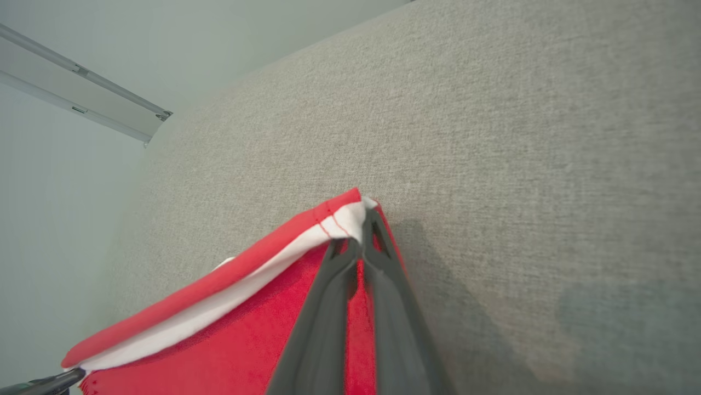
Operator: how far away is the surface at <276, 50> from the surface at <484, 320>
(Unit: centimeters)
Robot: Roughly 65.4 cm
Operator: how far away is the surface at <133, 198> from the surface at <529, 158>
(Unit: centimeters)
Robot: Roughly 54.1 cm
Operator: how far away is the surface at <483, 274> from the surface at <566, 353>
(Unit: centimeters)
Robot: Roughly 3.3 cm
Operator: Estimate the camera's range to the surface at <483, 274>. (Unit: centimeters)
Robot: Roughly 10.2 cm
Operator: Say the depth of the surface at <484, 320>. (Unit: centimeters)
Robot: Roughly 9.7 cm
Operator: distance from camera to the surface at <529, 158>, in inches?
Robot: Roughly 4.1 in
